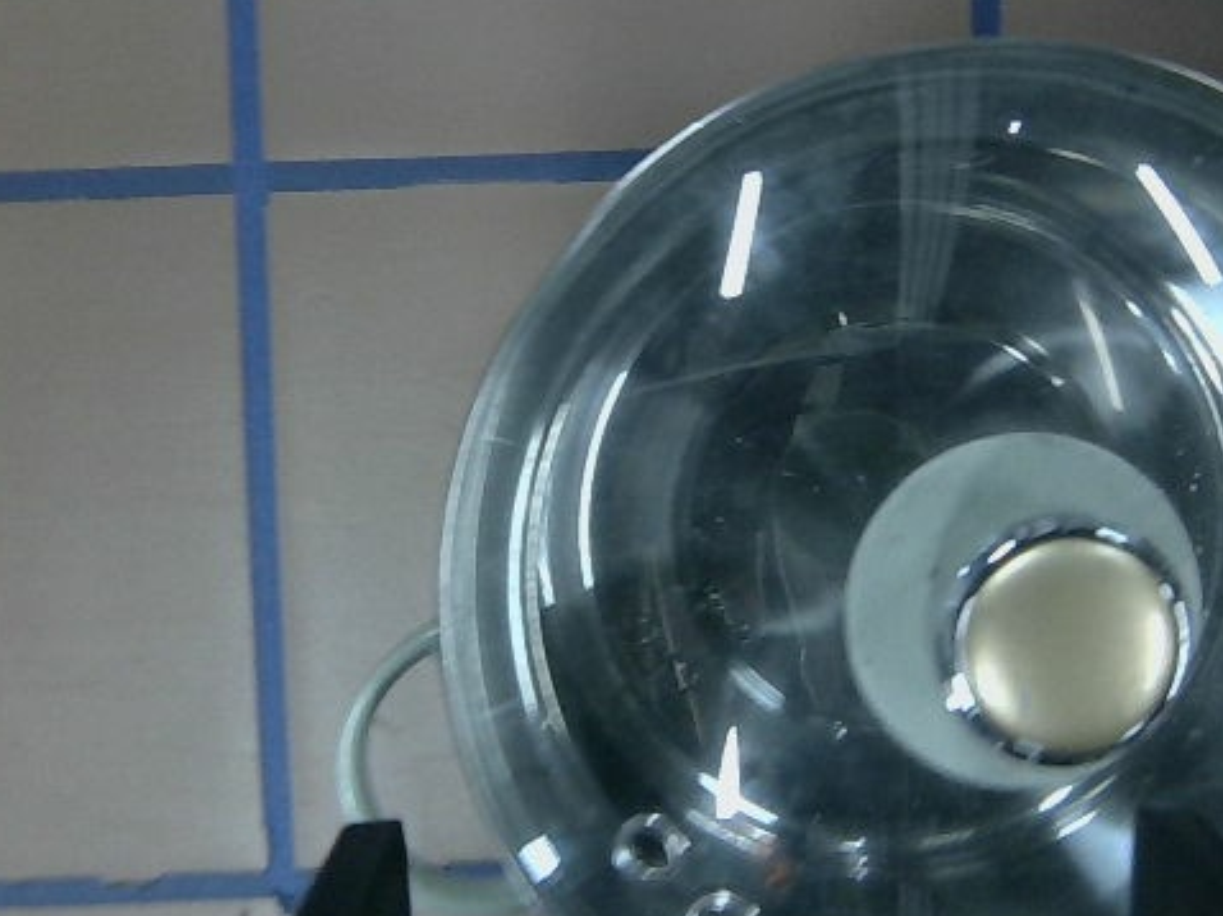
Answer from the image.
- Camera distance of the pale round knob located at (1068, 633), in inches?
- 8.0 in
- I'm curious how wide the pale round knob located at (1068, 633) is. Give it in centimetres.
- 3.9 cm
